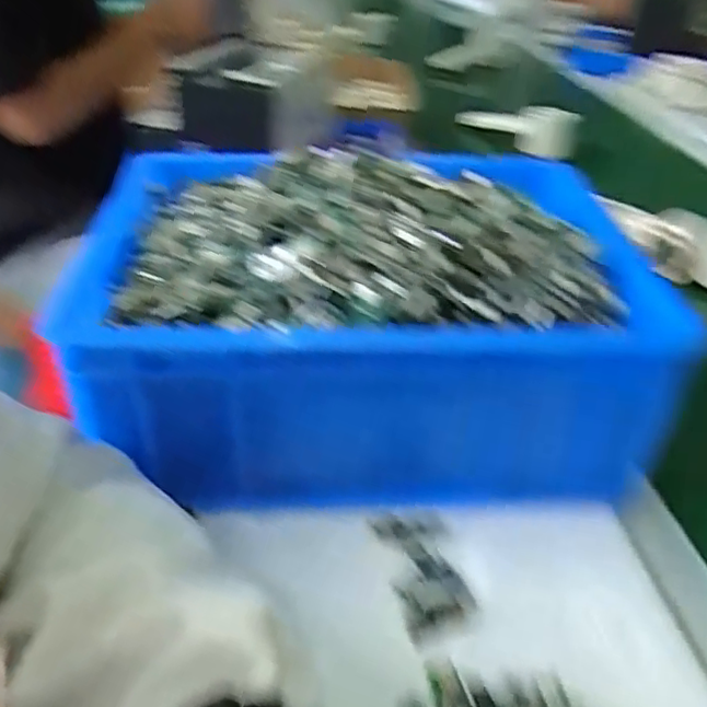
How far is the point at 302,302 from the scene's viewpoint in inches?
14.04

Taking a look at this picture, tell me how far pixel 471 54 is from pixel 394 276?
3.324 ft

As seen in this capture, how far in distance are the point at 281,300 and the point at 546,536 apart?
0.206 meters

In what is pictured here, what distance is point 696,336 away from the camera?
1.195ft

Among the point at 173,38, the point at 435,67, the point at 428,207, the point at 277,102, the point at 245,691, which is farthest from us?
the point at 435,67

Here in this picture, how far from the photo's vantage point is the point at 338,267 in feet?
1.189

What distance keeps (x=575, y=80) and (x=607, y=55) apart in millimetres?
79

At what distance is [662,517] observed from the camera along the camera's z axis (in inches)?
16.24

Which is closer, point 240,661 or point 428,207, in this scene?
point 240,661

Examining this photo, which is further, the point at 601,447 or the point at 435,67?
the point at 435,67

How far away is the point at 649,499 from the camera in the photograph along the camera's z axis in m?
0.416

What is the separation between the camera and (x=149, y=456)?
379 mm

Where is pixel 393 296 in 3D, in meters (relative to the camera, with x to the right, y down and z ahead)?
(0.021, -0.030, 0.351)

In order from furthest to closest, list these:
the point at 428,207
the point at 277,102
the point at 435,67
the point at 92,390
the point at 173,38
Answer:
1. the point at 435,67
2. the point at 173,38
3. the point at 277,102
4. the point at 428,207
5. the point at 92,390

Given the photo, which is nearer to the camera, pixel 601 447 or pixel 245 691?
pixel 245 691

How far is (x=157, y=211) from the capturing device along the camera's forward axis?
0.469 metres

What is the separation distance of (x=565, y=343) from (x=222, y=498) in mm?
212

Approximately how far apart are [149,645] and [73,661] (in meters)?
0.034

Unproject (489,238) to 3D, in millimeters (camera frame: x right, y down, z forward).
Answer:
(78, -66, 388)

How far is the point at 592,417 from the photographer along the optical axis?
38.6cm

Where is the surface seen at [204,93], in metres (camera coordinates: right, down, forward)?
(-0.142, -0.247, 0.646)

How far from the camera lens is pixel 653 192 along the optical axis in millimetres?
1022

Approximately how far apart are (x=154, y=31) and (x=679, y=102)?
2.715 feet
